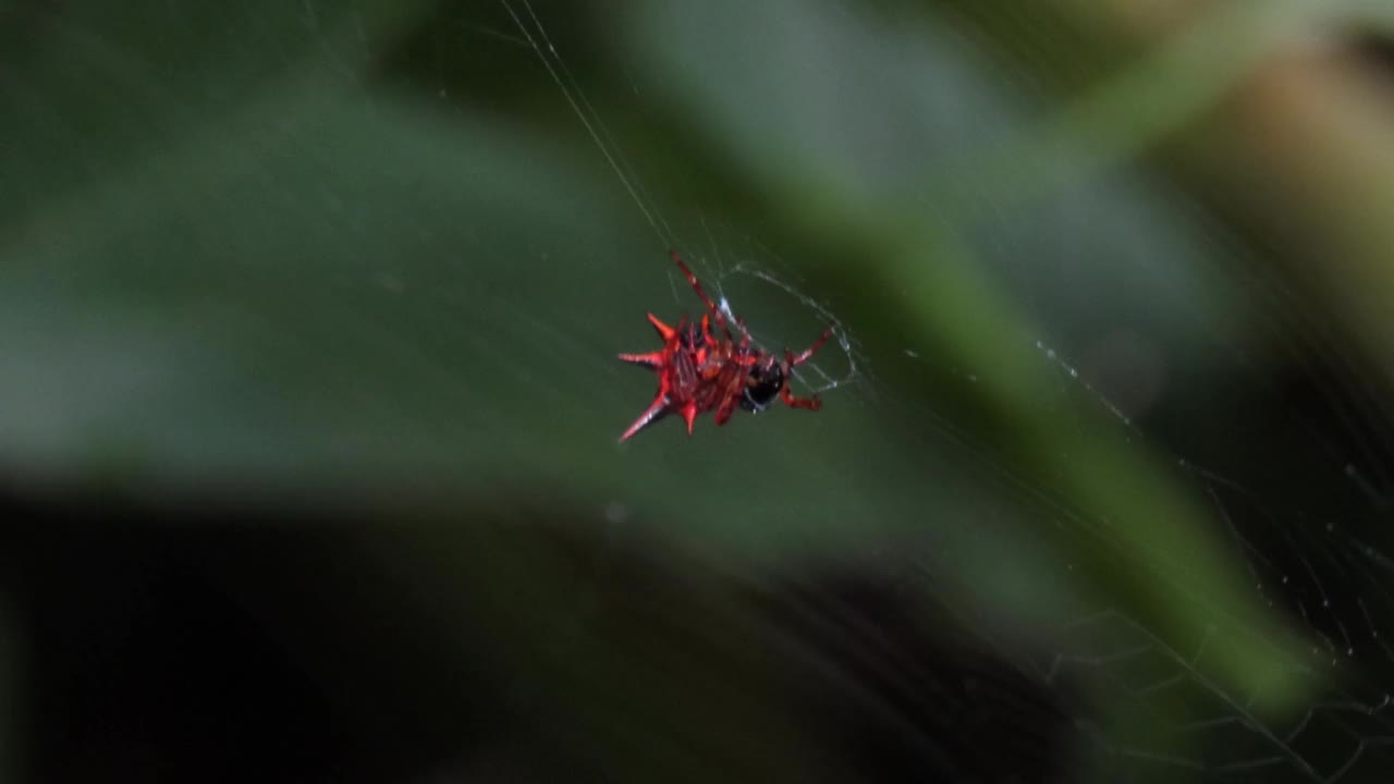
[INFO] the red spider located at (x=714, y=368) measured width: 0.9cm
[INFO] the red spider located at (x=714, y=368) z-depth: 6.9cm
